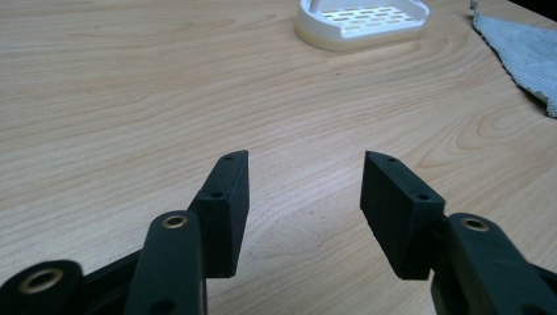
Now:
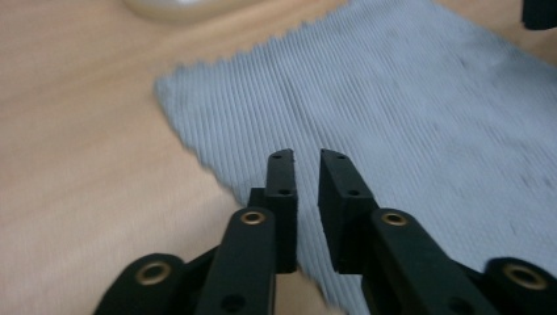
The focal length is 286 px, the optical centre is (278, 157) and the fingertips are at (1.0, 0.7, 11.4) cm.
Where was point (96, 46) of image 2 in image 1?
[287, 57]
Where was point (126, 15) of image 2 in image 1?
[302, 42]
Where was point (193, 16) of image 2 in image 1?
[346, 48]
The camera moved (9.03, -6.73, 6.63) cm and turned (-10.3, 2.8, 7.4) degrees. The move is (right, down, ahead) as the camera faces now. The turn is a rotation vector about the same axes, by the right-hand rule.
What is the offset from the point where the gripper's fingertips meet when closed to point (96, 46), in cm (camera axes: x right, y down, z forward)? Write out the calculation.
In image 1: (287, 57)
Lens distortion: small
Corrected for the turn = (287, 57) rotated by (10.3, -2.8, -7.4) degrees = (256, -5)
Parallax in x = 256 − 96 = 160 px
Pixels from centre = 256 − 278 = -22 px
Depth = (focal length × move right − pixels from centre × move ahead) / parallax = (286 × 9.03 − (-22) × 6.63) / 160 = (2582.58 − (-145.86)) / 160 = 2728.44 / 160 = 17.1 cm
Right of the camera = (x − centre x) × depth / focal length = (96 − 278) × 17.1 / 286 = -10.9 cm
Down from the camera = (y − centre y) × depth / focal length = (46 − 157) × 17.1 / 286 = -6.6 cm
Offset = (right, down, depth) − fingertips = (-10.9, -6.6, 17.1) − (1.0, 0.7, 11.4) = (-11.9, -7.3, 5.7) cm
Is that point where the fingertips would close? no
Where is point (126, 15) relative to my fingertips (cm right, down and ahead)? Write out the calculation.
In image 1: (302, 42)
Lens distortion: small
Corrected for the turn = (302, 42) rotated by (10.3, -2.8, -7.4) degrees = (270, -24)
Parallax in x = 270 − 126 = 144 px
Pixels from centre = 270 − 278 = -8 px
Depth = (focal length × move right − pixels from centre × move ahead) / parallax = (286 × 9.03 − (-8) × 6.63) / 144 = (2582.58 − (-53.04)) / 144 = 2635.62 / 144 = 18.3 cm
Right of the camera = (x − centre x) × depth / focal length = (126 − 278) × 18.3 / 286 = -9.7 cm
Down from the camera = (y − centre y) × depth / focal length = (15 − 157) × 18.3 / 286 = -9.1 cm
Offset = (right, down, depth) − fingertips = (-9.7, -9.1, 18.3) − (1.0, 0.7, 11.4) = (-10.7, -9.8, 6.9) cm
Is that point where the fingertips would close? no
